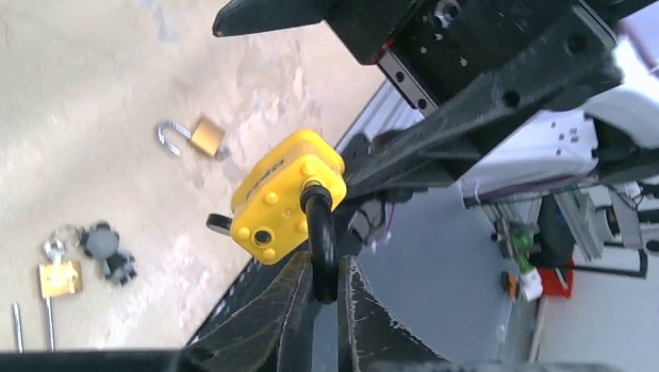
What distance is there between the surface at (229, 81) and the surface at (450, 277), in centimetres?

51.3 centimetres.

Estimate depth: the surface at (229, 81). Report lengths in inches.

22.3 inches.

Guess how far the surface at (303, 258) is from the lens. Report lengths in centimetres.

13.3 centimetres.

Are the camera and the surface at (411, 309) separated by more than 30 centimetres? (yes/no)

Yes.

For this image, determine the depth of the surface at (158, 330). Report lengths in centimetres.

43.8 centimetres.

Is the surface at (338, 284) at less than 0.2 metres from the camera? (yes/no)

Yes.

